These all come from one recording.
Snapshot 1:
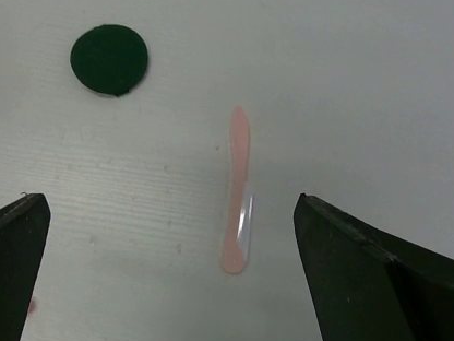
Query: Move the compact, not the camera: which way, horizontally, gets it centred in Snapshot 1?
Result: right
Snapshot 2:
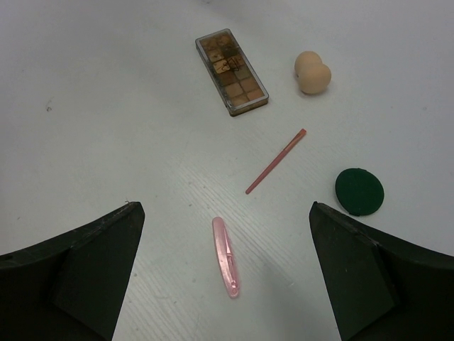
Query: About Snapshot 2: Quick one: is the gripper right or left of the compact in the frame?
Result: left
